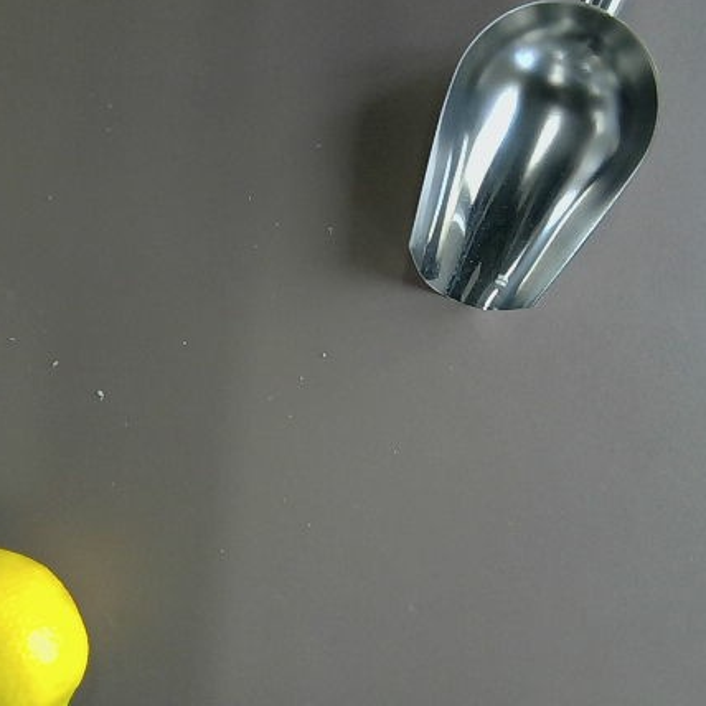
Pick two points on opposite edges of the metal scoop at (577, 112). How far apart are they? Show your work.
Real size ≈ 9.5 cm
Endpoints: (456, 72), (650, 137)
Size in pixels = sqrt((650 - 456)^2 + (137 - 72)^2) = 205 px
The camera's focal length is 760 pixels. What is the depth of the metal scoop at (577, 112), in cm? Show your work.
Depth = focal length * real size / size in pixels = 760 * 9.5 / 205 = 35.2 cm
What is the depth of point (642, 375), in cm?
39.4
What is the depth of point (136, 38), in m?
0.380
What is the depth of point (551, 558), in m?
0.395
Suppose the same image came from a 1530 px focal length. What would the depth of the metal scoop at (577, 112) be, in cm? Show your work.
Depth = focal length * real size / size in pixels = 1530 * 9.5 / 205 = 70.9 cm
